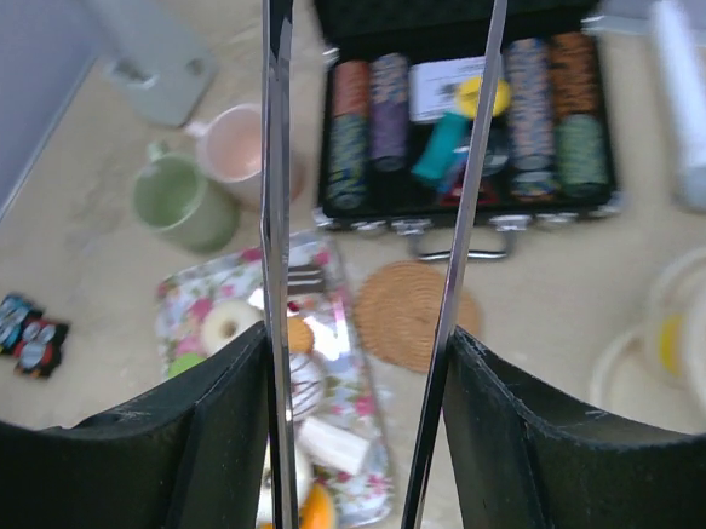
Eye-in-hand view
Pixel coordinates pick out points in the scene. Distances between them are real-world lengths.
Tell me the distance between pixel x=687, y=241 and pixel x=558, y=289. About 12.7 centimetres, straight-line.
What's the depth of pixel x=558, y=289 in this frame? 45.5 centimetres or so.
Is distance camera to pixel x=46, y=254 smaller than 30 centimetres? No
